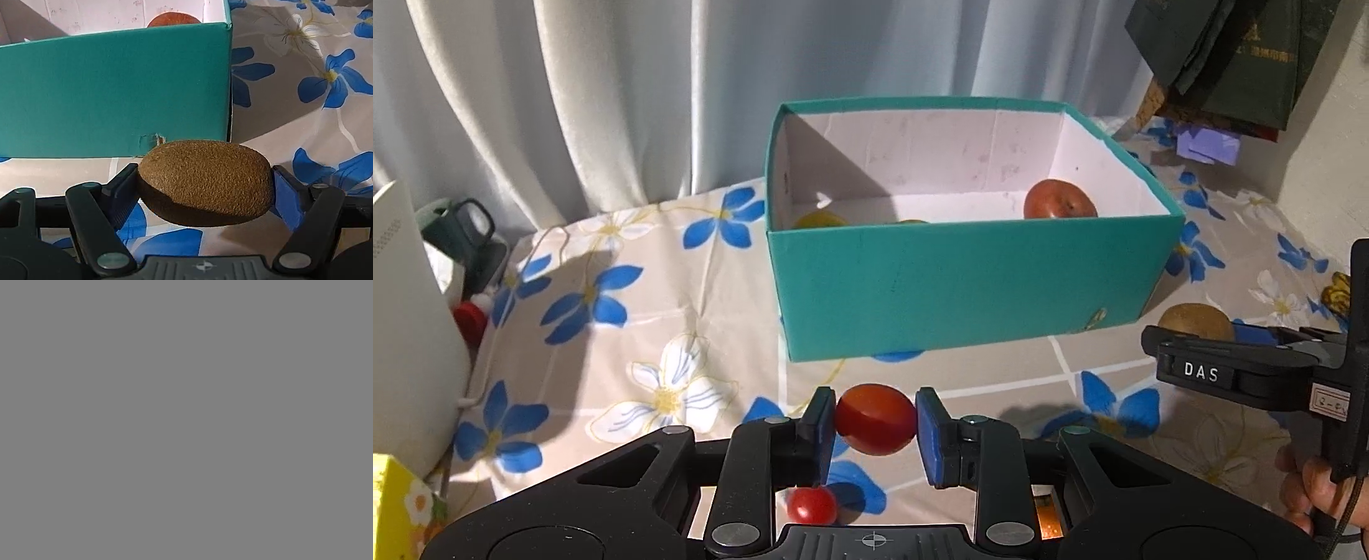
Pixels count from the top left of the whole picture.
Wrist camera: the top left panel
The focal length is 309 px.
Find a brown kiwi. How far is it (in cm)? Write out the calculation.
Pixel: (207, 182)
Edge pixels: (137, 183), (273, 183)
Apparent size = 273 - 137 = 136 px
Physical size: about 5.6 cm
Distance from the camera = focal length * physical size / apparent size = 309 * 5.6 / 136 = 12.7 cm
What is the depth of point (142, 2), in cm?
36.2
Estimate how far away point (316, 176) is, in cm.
21.2
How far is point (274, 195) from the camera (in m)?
0.122
